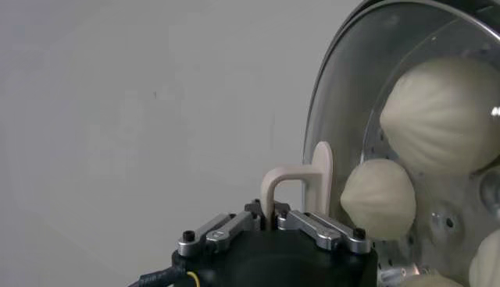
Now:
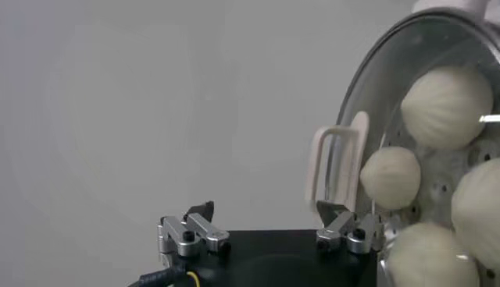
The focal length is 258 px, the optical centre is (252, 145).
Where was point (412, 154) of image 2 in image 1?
[403, 171]
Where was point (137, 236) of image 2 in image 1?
[106, 273]
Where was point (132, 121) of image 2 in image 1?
[75, 146]
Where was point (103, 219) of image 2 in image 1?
[63, 260]
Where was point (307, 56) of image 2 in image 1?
[269, 42]
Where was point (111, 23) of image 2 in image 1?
[24, 31]
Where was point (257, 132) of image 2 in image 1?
[223, 139]
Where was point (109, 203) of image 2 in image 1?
[67, 242]
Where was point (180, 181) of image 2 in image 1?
[143, 206]
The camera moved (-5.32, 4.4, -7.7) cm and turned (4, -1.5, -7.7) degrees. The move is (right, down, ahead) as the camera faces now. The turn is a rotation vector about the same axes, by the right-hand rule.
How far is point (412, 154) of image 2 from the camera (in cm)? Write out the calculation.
Match in image 1: (403, 171)
Lens distortion: small
Without the rotation = (403, 171) rotated by (-4, 1.5, 7.7) degrees = (408, 211)
Disparity in y = 211 - 154 = 57 px
Pixels from centre = 211 - 145 = 66 px
Depth = (focal length × move down - pixels from centre × move ahead) / disparity = (258 × 4.4 - 66 × (-7.7)) / 57 = (1135.2 - (-508.2)) / 57 = 1643.4 / 57 = 28.8 cm
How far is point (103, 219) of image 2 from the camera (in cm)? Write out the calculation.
Match in image 1: (63, 260)
Lens distortion: small
Without the rotation = (63, 260) rotated by (-4, 1.5, 7.7) degrees = (53, 253)
Disparity in x = 53 - 103 = -50 px
Pixels from centre = 53 - 252 = -199 px
Depth = (focal length × move right - pixels from centre × move ahead) / disparity = (258 × (-5.32) - (-199) × (-7.7)) / (-50) = (-1372.56 - 1532.3) / (-50) = -2904.86 / (-50) = 58.1 cm
